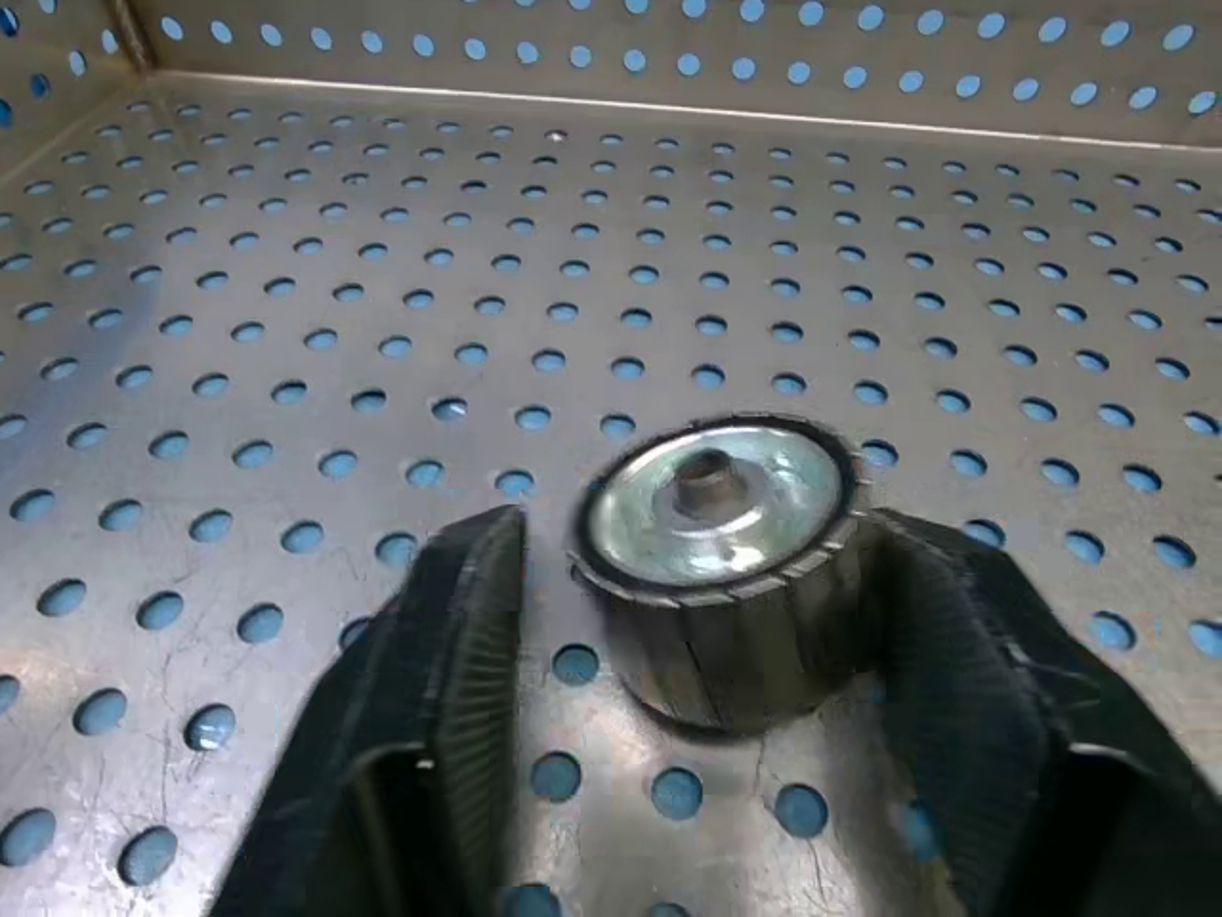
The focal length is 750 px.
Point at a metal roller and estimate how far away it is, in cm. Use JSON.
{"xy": [718, 535], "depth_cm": 8.7}
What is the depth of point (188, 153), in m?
0.19
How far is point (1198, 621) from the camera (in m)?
0.10
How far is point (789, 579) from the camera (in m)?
0.08
